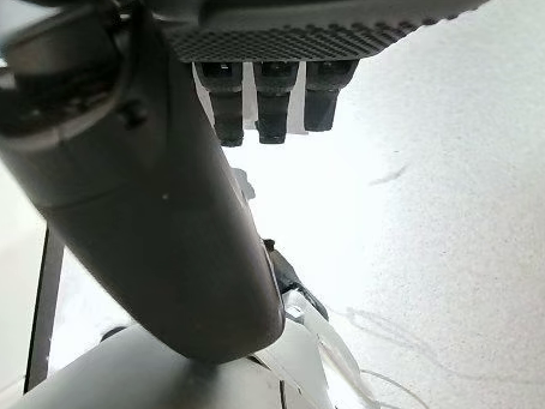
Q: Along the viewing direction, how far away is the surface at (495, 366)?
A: 26.1 inches
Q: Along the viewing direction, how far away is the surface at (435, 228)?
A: 27.1 inches
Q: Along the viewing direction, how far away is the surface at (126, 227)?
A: 2.3 inches
